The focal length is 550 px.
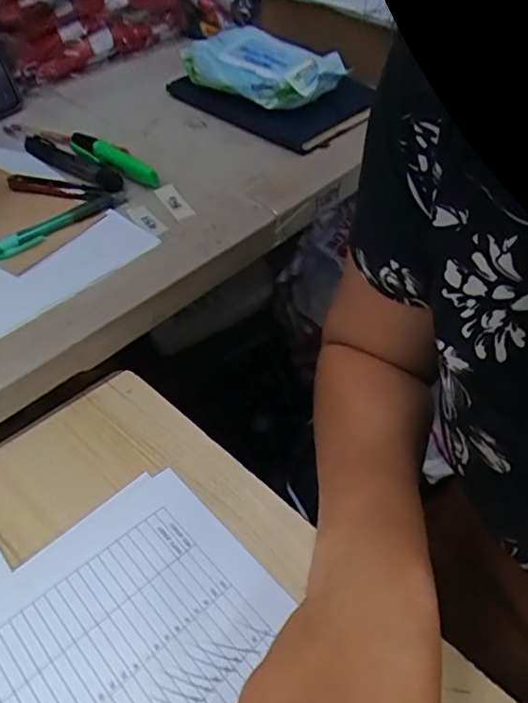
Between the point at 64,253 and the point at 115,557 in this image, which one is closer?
the point at 115,557

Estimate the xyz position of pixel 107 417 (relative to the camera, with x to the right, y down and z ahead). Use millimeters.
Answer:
(-118, 50, 412)

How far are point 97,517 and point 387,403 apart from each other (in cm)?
19.8

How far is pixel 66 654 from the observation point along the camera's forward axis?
29.5 centimetres

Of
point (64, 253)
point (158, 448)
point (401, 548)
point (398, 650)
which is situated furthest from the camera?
point (64, 253)

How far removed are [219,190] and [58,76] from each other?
34.2 centimetres

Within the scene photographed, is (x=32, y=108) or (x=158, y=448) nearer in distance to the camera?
(x=158, y=448)

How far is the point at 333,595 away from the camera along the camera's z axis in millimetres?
236

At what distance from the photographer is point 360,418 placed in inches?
13.04

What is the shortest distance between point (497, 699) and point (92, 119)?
72.9 centimetres

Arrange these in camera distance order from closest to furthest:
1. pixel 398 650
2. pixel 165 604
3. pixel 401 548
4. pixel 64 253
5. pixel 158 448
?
1. pixel 398 650
2. pixel 401 548
3. pixel 165 604
4. pixel 158 448
5. pixel 64 253

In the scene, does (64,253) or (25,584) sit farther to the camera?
(64,253)

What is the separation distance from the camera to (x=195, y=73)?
599mm

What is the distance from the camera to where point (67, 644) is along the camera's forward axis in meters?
0.298

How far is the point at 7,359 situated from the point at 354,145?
0.393 metres

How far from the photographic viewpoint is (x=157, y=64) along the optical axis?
737 millimetres

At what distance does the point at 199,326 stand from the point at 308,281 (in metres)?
0.168

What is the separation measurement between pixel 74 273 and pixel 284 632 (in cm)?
34.7

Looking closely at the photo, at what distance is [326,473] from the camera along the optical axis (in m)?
0.314

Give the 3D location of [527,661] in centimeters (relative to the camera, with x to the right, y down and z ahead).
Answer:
(17.1, 20.1, 35.5)

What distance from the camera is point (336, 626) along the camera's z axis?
0.228m

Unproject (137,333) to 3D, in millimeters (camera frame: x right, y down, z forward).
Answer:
(-99, -14, 429)

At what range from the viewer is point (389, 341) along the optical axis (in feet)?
1.250
